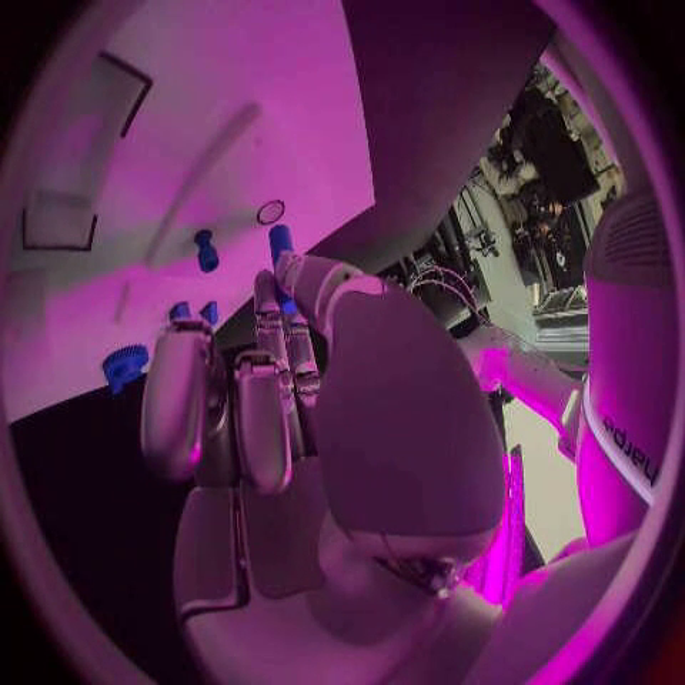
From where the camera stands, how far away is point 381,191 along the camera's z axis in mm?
186

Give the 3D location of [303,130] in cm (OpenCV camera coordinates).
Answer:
(-2.0, -9.6, 8.3)

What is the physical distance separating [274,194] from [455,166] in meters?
0.236

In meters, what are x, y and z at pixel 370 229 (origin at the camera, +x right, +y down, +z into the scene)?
(0.047, -0.133, 0.263)

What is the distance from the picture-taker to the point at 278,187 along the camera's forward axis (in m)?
0.111

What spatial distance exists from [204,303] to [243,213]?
0.354 ft

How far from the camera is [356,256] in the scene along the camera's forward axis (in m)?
0.345

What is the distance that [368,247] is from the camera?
336mm

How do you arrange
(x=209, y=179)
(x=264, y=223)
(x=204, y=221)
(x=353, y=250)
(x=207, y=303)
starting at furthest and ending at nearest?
(x=353, y=250) > (x=207, y=303) > (x=264, y=223) > (x=204, y=221) > (x=209, y=179)

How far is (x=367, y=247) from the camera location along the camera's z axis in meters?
0.334

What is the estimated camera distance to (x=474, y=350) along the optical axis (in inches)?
15.69

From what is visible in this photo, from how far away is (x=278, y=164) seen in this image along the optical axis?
9.5cm

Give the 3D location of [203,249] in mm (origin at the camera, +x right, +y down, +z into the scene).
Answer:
(-86, -47, 98)

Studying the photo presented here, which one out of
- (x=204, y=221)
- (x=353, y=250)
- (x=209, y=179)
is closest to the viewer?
(x=209, y=179)

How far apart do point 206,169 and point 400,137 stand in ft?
0.468

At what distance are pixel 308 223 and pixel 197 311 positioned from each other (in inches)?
5.55

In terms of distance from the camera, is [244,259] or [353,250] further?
[353,250]

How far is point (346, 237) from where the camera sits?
9.81 inches

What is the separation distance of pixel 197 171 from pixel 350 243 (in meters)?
0.234

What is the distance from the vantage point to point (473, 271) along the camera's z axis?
50.8 centimetres

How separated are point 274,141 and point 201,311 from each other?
16.4 centimetres

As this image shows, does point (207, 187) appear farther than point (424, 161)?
No
